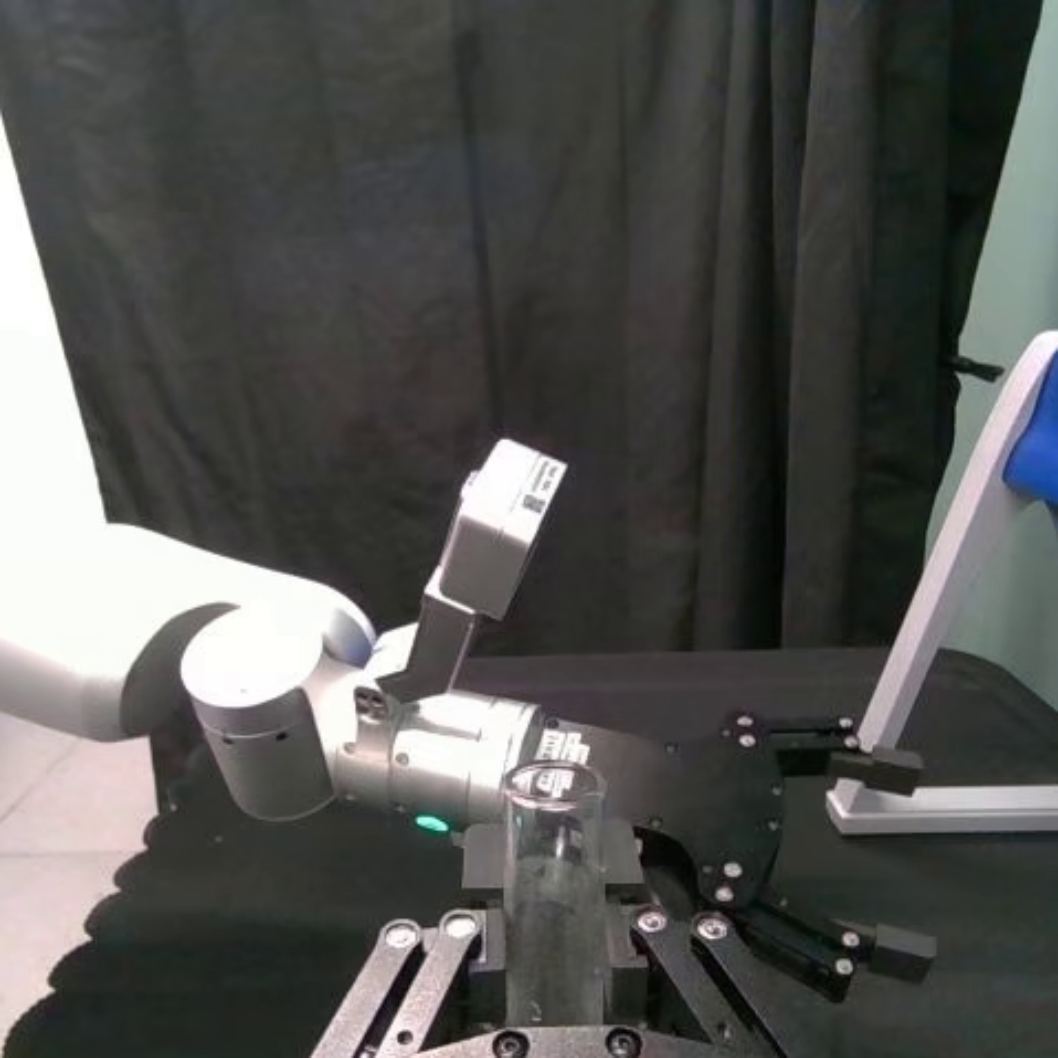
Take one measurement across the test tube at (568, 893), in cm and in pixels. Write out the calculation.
Actual size ≈ 1.6 cm
Edge pixels: (504, 895), (603, 893)
Apparent size = sqrt((603 - 504)^2 + (895 - 893)^2) = 99 px
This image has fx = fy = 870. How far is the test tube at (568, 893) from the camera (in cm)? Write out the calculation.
Depth = focal length * actual size / apparent size = 870 * 1.6 / 99 = 14.1 cm
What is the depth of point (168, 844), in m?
0.508
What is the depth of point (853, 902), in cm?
43.9
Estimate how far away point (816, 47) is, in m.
0.739
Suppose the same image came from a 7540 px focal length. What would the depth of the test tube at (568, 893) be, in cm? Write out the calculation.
Depth = focal length * actual size / apparent size = 7540 * 1.6 / 99 = 121.9 cm
